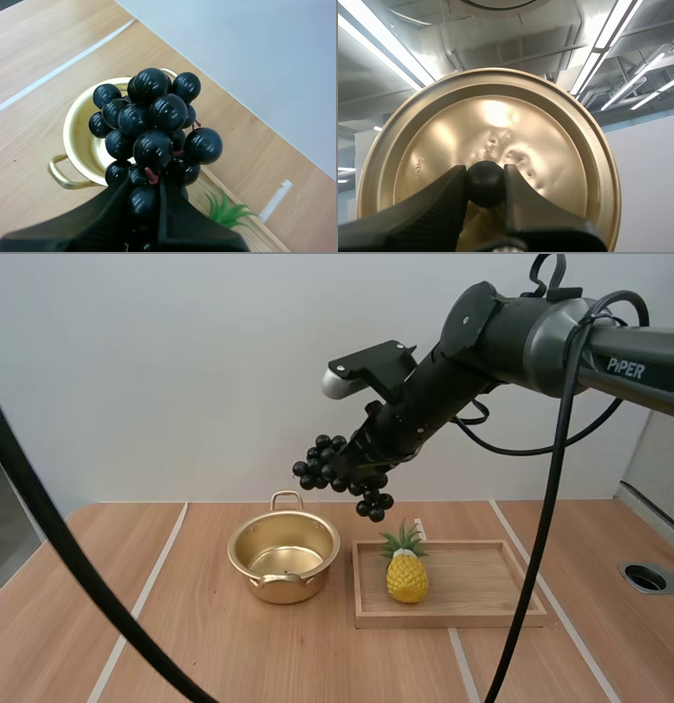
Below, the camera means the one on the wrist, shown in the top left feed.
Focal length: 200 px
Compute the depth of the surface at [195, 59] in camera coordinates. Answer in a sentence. From the look of it, the surface at [195, 59] is 42.9 centimetres from the camera.
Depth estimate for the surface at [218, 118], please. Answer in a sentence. The camera sees the surface at [218, 118] at a depth of 38.1 centimetres.
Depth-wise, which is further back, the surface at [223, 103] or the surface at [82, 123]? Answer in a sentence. For the surface at [223, 103] versus the surface at [82, 123], the deeper object is the surface at [223, 103].
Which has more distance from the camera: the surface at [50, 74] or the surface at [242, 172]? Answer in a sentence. In this photo, of the surface at [242, 172] and the surface at [50, 74], the more distant one is the surface at [50, 74].
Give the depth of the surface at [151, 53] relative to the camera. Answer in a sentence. The estimated depth of the surface at [151, 53] from the camera is 43.2 centimetres.
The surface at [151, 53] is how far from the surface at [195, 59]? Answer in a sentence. The distance of the surface at [195, 59] from the surface at [151, 53] is about 9.4 centimetres.
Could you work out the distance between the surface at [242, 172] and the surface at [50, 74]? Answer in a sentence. Between the surface at [242, 172] and the surface at [50, 74], the distance is 40.6 centimetres.
